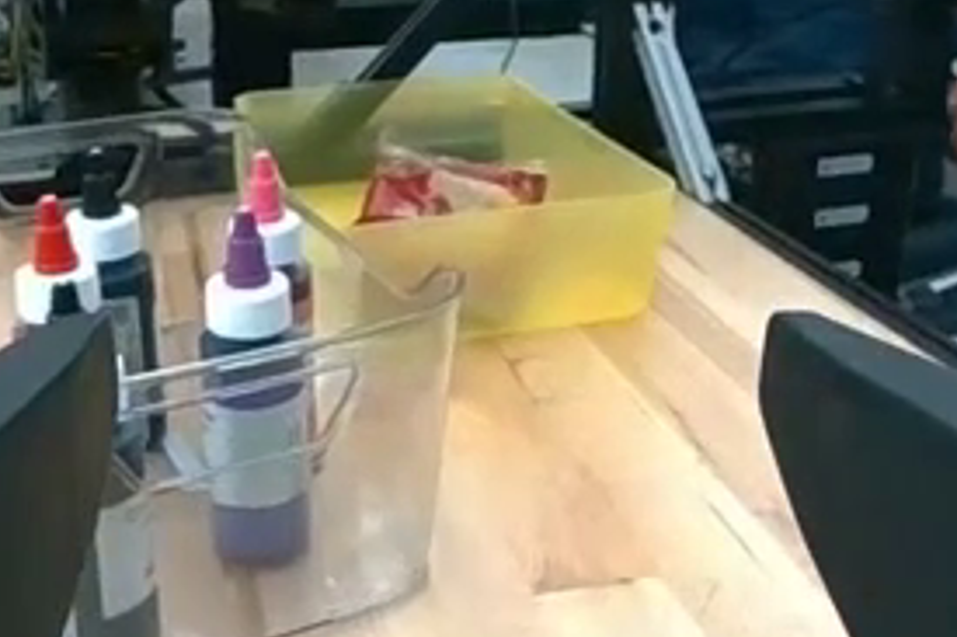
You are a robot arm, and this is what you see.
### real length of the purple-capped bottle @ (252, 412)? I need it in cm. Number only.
10.8

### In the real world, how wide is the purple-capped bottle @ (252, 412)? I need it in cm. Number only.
2.5

